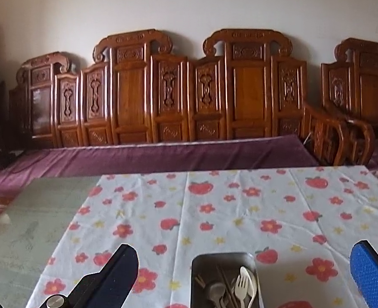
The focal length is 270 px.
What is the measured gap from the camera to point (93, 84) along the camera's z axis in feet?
5.196

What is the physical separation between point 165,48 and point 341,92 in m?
1.099

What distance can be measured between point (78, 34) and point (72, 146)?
74.1 cm

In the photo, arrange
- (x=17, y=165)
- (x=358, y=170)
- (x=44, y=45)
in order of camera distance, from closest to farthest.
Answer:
(x=358, y=170), (x=17, y=165), (x=44, y=45)

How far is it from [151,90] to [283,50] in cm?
80.9

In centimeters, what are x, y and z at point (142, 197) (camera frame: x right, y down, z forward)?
(-14.7, 13.2, 80.9)

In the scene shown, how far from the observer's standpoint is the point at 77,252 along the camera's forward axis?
598mm

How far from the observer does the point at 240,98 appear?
148.3 cm

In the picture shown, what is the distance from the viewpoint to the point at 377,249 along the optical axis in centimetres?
47.8

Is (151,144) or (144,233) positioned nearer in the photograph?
(144,233)

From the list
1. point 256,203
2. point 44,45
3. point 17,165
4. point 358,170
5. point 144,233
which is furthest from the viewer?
point 44,45

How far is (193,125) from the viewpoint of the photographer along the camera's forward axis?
5.054ft

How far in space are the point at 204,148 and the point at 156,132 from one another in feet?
1.101

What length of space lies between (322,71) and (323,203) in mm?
1056

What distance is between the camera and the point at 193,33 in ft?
4.838

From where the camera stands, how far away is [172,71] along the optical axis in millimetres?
1509

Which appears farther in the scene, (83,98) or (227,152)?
(83,98)

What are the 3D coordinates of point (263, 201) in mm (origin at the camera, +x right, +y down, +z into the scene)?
(211, 136, 730)

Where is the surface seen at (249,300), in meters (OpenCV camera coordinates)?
(0.103, 0.273, 0.432)

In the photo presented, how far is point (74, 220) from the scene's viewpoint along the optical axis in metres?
0.723

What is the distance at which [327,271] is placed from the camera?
0.459 meters

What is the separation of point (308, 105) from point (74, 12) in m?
1.618

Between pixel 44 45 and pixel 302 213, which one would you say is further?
pixel 44 45
